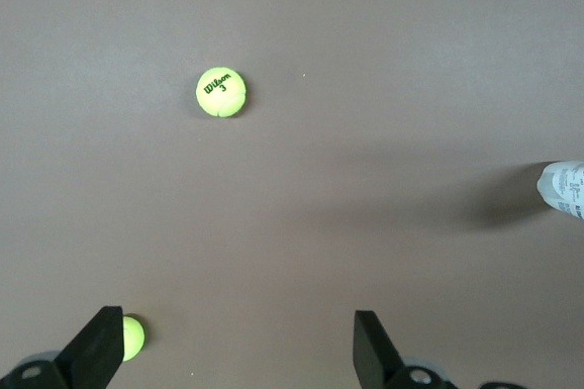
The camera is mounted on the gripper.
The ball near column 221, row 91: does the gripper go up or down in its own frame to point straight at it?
up
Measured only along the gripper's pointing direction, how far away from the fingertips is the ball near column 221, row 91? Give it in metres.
0.375 metres
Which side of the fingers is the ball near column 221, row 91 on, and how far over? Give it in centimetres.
4.7 centimetres left
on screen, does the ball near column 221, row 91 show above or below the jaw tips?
above
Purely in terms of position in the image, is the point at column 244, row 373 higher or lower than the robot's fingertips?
lower
